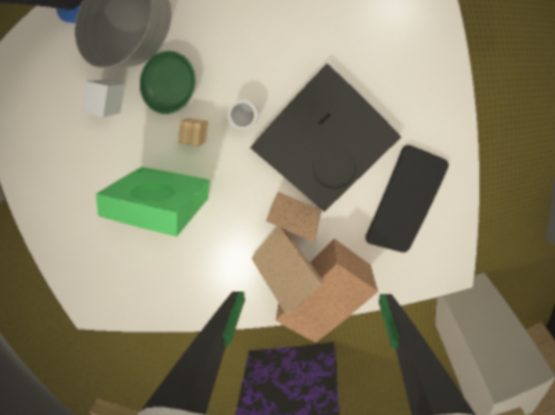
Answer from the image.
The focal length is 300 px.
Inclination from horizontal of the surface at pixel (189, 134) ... 0 deg
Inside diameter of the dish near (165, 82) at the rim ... 7.4 centimeters
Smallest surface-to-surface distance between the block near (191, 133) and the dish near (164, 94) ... 1.2 centimeters
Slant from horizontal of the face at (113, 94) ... 89 deg
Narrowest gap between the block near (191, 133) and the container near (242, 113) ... 3.2 centimeters
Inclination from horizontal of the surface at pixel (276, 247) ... 43 deg
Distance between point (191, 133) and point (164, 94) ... 6.9 centimeters
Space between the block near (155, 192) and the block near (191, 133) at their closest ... 4.8 centimeters
